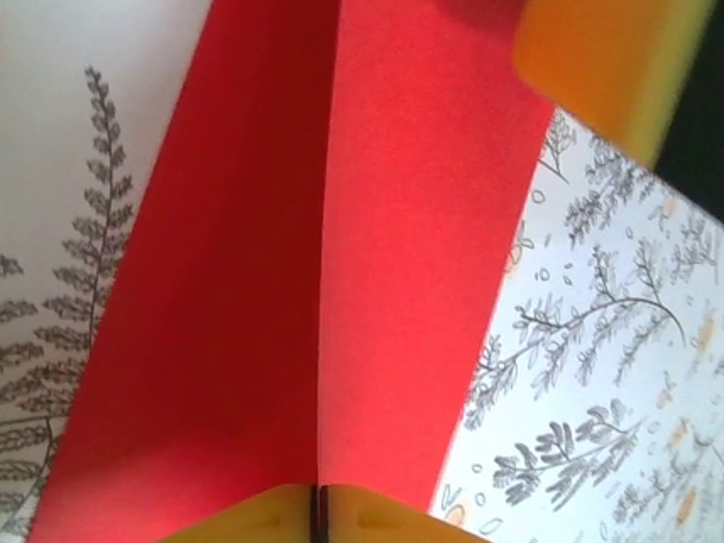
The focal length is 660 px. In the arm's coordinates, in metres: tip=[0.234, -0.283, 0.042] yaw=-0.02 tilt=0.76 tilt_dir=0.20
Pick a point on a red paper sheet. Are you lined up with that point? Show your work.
Red paper sheet: at (193, 416)
Where the gripper would land if it went straight down: (213, 444)
Gap right in the picture ≈ -0.003 m
Gap up in the picture ≈ 0.006 m
Picture right, in the arm's axes = (cos(yaw), sin(yaw)) = (cos(-0.02), sin(-0.02)) = (1.000, -0.020)
Picture up, in the arm's axes = (-sin(yaw), cos(yaw)) = (0.020, 1.000)
Move = gap right × picture right + gap up × picture up = -0.003 × (1.000, -0.020) + 0.006 × (0.020, 1.000) = (-0.003, 0.006) m
Target = tip + move = (0.234, -0.283) + (-0.003, 0.006) = (0.231, -0.277) m
Length of the move = √((-0.003)² + 0.006²) = 0.007 m
Lined up (within 0.02 m)? 0.007 < 0.02, so yes
